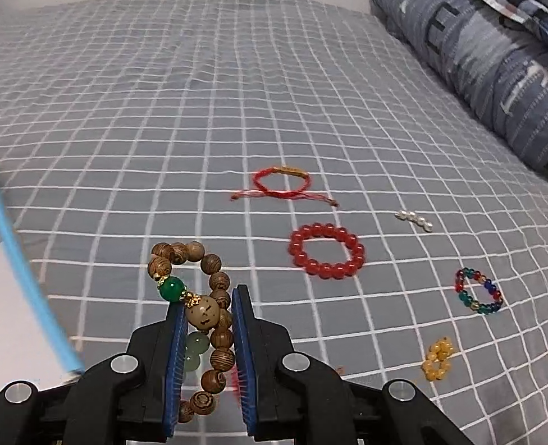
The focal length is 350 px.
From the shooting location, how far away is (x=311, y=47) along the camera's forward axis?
2.678ft

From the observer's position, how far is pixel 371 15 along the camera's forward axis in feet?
3.44

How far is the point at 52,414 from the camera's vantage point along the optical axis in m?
0.06

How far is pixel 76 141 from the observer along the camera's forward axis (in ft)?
1.37

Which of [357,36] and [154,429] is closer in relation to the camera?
[154,429]

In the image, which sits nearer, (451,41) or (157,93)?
(157,93)

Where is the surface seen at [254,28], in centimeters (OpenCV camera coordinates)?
(-3.3, -53.0, 84.3)

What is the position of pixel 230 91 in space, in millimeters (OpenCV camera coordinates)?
(-73, -238, 590)

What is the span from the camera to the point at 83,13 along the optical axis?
2.634ft

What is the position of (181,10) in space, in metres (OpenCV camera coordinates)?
(-0.250, -0.640, 0.869)

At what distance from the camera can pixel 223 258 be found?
1.023ft

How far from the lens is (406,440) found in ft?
0.18

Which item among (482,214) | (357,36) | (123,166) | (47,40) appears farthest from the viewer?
(357,36)

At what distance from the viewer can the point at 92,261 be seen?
282 millimetres

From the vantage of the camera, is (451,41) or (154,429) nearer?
(154,429)

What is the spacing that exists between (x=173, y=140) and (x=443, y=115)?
1.911ft

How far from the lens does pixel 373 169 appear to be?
462mm

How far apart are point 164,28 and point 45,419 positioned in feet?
3.16

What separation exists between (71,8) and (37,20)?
4.71 inches

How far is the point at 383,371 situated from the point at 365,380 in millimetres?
19

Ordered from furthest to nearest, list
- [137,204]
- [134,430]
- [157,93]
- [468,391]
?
[157,93] → [137,204] → [468,391] → [134,430]

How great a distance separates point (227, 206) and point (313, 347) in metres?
0.17

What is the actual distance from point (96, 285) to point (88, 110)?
35.9 cm
